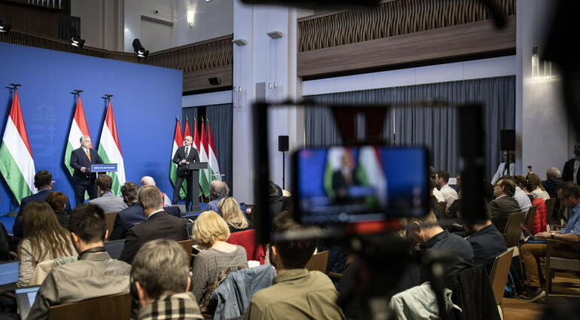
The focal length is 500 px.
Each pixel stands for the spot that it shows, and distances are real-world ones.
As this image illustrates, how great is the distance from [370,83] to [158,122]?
4439 millimetres

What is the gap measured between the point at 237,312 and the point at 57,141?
706cm

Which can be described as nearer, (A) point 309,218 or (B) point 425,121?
(A) point 309,218

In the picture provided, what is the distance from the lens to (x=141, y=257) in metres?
1.74

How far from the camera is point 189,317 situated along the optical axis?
1608mm

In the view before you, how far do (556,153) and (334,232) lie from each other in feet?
27.2

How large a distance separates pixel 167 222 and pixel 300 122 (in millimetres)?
7773

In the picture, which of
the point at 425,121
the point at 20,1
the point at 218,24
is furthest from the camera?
the point at 218,24

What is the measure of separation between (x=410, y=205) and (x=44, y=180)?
5.25 meters

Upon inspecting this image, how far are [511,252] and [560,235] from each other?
1.92 m

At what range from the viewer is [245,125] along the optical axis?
11.9 metres

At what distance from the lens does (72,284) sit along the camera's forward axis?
222 cm

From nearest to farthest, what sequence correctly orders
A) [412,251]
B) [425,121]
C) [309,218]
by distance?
[309,218] → [412,251] → [425,121]

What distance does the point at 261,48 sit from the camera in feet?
37.9

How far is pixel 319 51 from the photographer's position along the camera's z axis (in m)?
10.7

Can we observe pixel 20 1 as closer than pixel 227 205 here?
No

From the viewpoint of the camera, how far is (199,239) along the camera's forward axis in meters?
3.00

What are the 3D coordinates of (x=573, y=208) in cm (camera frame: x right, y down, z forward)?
(266, 46, 486)

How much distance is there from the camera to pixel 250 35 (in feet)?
38.3

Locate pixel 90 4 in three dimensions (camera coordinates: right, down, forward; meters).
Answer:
(-5.62, -4.38, 13.85)

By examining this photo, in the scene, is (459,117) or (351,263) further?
(351,263)

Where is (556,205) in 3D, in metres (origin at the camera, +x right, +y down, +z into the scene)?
(3.90, 0.67, 7.59)

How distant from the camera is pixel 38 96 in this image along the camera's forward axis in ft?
27.3
